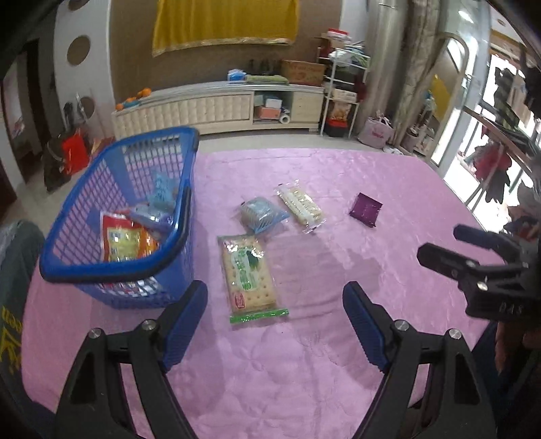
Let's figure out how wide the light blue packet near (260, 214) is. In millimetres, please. Around 59 millimetres
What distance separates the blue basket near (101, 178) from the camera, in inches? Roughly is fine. Around 9 inches
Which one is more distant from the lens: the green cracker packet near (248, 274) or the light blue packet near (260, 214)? The light blue packet
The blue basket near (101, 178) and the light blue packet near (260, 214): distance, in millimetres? Around 262 millimetres
